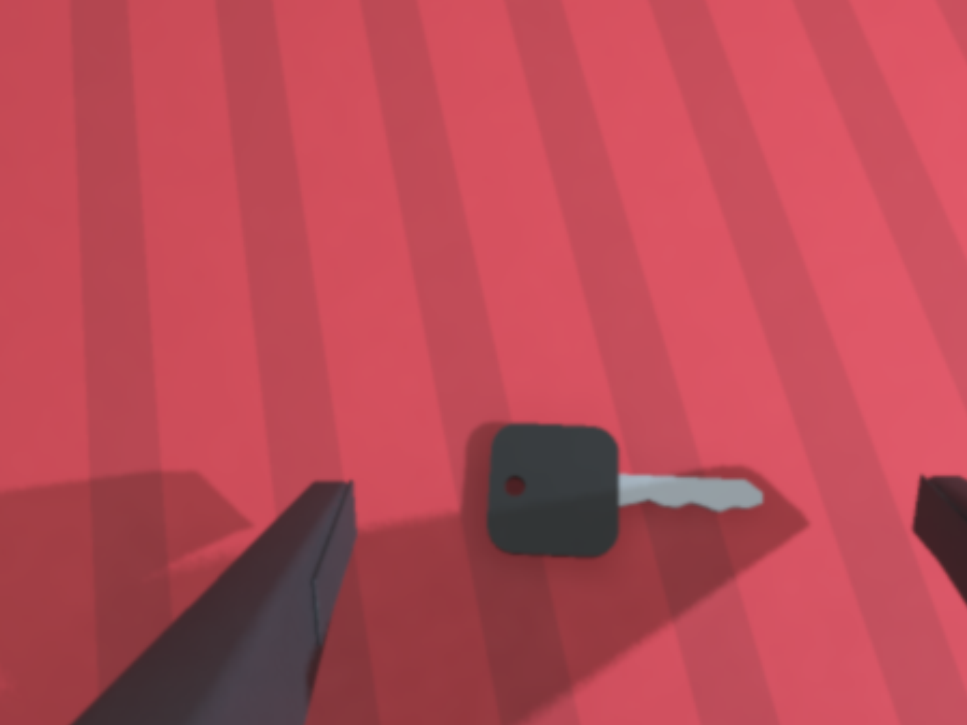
the key depth (from camera) = 6.5 inches
the spot at (87, 349) forward separation from the jaw tips along the approach axis = 1.4 inches
the key sideways distance from gripper = Left: 0.3 inches
remaining gripper advance to the spot at (632, 59) = 3.2 inches
sideways move to the spot at (87, 349) = Left: 4.3 inches
